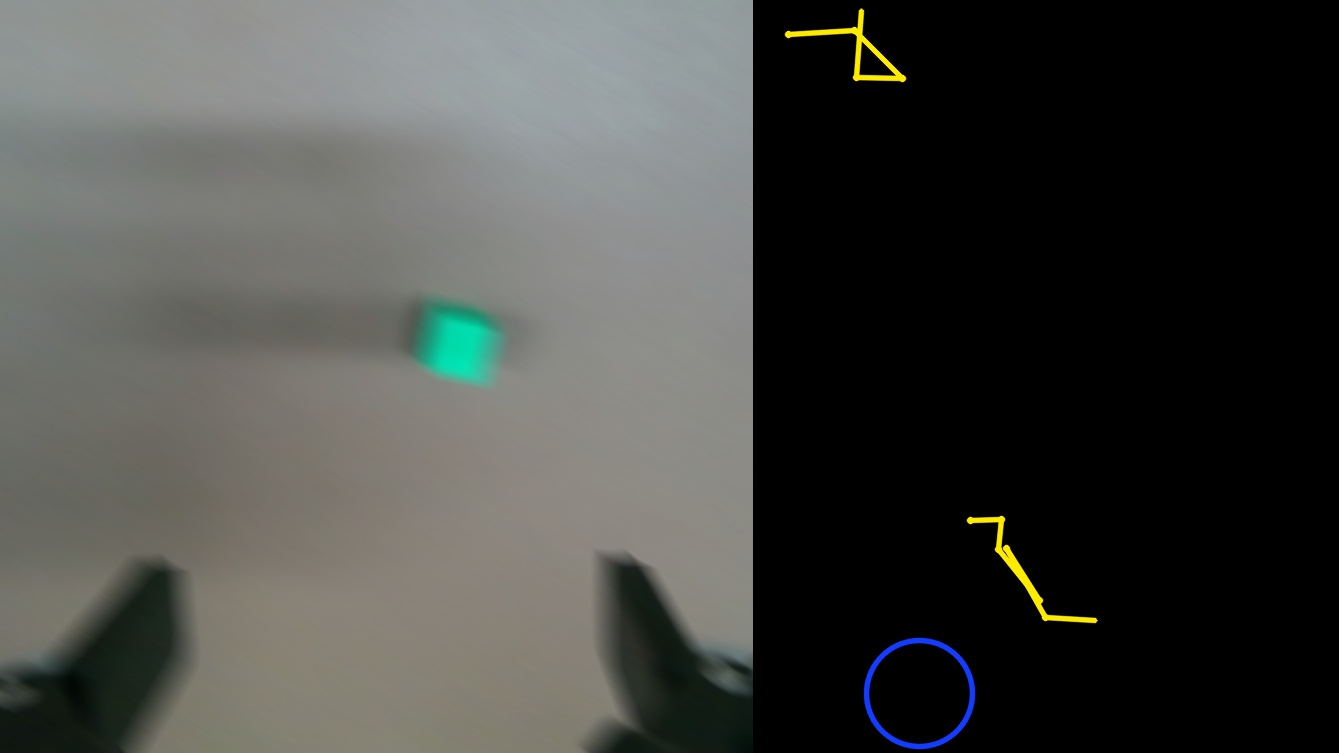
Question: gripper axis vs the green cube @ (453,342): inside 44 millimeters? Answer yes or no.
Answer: Yes

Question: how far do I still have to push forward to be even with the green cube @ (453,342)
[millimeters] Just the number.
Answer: 261

